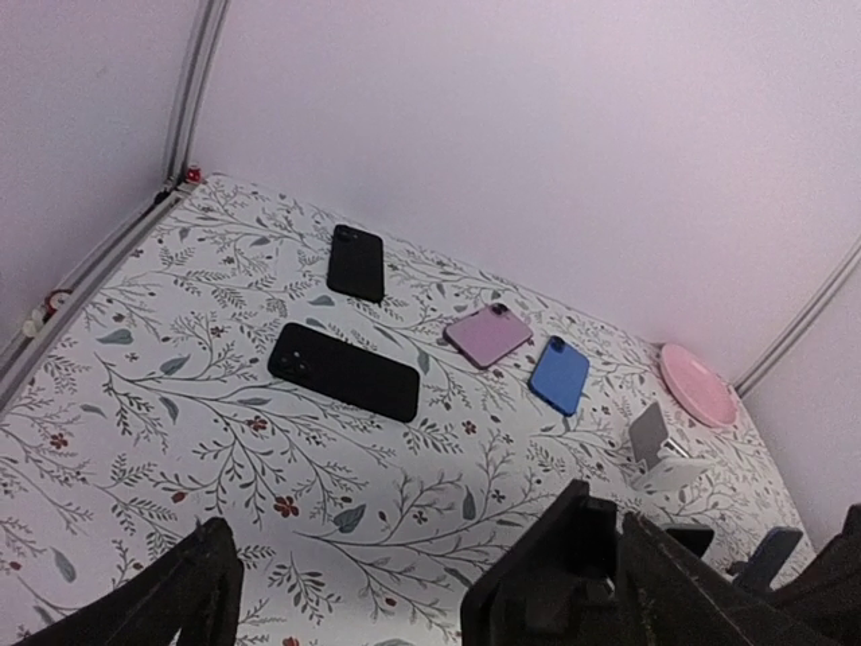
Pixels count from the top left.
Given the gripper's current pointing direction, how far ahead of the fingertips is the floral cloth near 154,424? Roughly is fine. 18 centimetres
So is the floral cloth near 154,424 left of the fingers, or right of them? left
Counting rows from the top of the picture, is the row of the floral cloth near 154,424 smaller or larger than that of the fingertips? smaller
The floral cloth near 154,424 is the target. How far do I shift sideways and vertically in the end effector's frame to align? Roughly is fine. 21 centimetres left, 12 centimetres down
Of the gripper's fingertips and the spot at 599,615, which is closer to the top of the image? the gripper's fingertips
